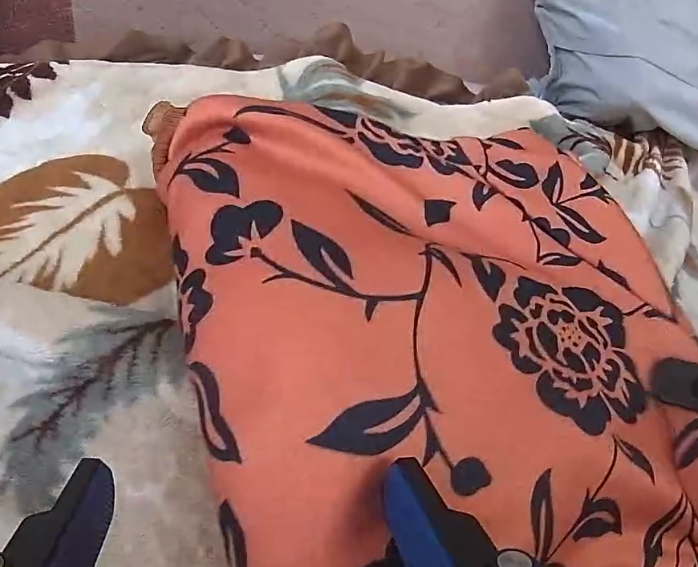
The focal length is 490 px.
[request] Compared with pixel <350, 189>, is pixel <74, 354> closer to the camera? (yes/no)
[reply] yes
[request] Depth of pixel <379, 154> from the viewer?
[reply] Its depth is about 21.4 cm.
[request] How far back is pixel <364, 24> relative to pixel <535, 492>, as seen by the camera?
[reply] Approximately 28.7 cm.
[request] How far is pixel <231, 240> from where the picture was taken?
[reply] About 15.5 cm from the camera.
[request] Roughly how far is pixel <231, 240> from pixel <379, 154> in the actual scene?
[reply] Estimated: 9.0 cm.
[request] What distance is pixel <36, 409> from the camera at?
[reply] I'd estimate 14.4 cm.
